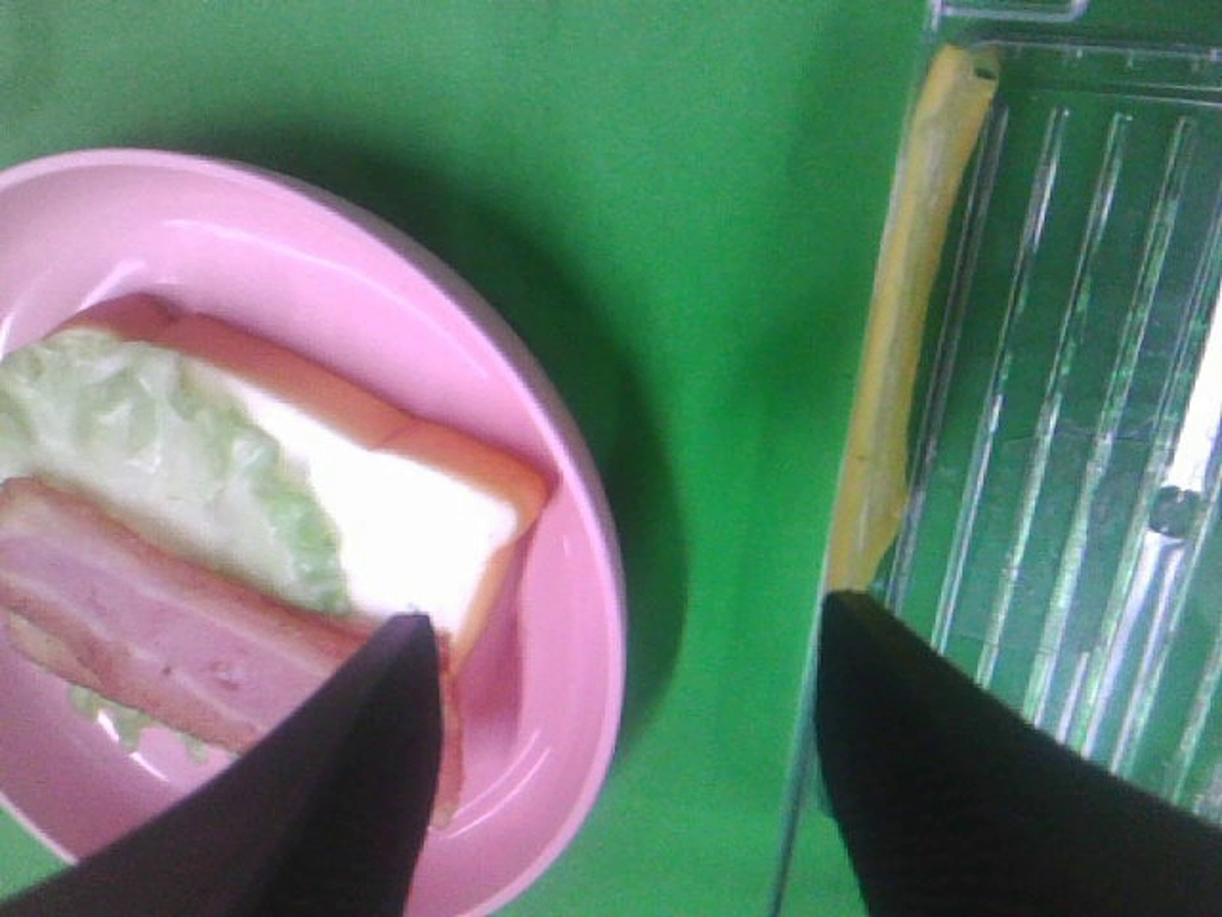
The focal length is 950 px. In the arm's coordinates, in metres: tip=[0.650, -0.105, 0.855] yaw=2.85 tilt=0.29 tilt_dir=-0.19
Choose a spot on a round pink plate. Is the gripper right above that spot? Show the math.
Round pink plate: at (249, 247)
Spot straight below the gripper: (739, 389)
Offset right in the image ≈ -0.119 m
Offset up in the image ≈ 0.024 m
Image right, in the arm's axes = (cos(yaw), sin(yaw)) = (cos(2.85), sin(2.85)) = (-0.958, 0.287)
Image up, in the arm's axes = (-sin(yaw), cos(yaw)) = (-0.287, -0.958)
Move = offset right * image right + offset up * image up = -0.119 * (-0.958, 0.287) + 0.024 * (-0.287, -0.958) = (0.107, -0.057) m
New position = tip + move = (0.650, -0.105) + (0.107, -0.057) = (0.757, -0.162) m
Length of the move = sqrt(0.107^2 + (-0.057)^2) = 0.121 m
Lined up (within 0.02 m)? 0.121 >= 0.02, so no
